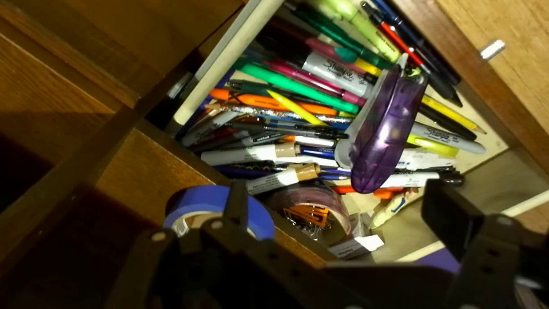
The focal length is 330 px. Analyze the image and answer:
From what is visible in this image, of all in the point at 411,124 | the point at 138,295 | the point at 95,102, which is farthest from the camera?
the point at 411,124

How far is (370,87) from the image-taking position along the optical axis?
310 mm

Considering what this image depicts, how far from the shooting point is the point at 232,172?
381 mm

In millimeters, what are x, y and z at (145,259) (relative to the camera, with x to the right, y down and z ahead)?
(-38, 31, 97)

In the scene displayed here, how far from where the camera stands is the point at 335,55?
0.301 m

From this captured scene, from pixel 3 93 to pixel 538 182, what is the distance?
1.491ft

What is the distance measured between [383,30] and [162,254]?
266mm

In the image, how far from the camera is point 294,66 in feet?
1.018

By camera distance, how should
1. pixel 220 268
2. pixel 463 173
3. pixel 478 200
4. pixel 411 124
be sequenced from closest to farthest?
pixel 220 268, pixel 411 124, pixel 478 200, pixel 463 173

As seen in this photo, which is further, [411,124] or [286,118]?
[286,118]

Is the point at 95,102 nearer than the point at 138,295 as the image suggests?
No

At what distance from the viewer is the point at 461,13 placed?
113.0 cm

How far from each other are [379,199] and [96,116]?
321 millimetres

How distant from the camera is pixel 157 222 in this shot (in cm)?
31.7

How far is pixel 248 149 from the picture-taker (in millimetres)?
363

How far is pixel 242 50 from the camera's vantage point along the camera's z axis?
25.0cm

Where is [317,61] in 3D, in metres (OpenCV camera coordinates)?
(0.040, -0.086, 0.303)

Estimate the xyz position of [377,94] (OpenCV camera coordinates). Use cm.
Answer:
(9.5, -5.5, 30.1)

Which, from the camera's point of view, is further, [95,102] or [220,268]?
[95,102]

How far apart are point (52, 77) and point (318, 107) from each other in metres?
0.227

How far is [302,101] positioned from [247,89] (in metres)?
0.057

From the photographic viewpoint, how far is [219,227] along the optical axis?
11.4cm

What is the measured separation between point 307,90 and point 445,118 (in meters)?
0.140
